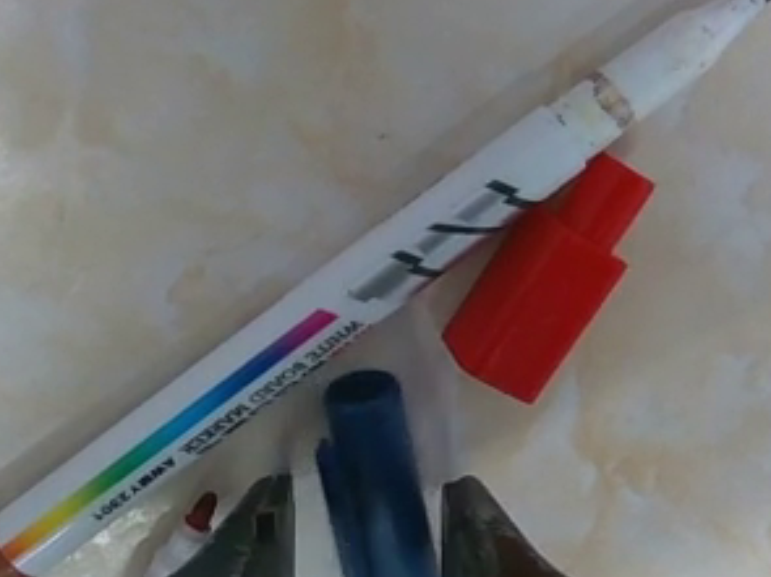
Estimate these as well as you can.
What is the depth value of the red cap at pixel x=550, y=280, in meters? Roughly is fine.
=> 0.13 meters.
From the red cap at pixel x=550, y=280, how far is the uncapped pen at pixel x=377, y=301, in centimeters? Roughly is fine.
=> 2 centimeters.
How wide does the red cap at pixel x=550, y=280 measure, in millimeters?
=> 16 millimeters.
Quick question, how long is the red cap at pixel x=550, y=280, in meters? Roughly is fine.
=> 0.03 meters.
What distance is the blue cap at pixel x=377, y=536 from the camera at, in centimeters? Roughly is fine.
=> 14 centimeters.
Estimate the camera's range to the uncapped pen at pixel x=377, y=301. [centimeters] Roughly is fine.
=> 13 centimeters.
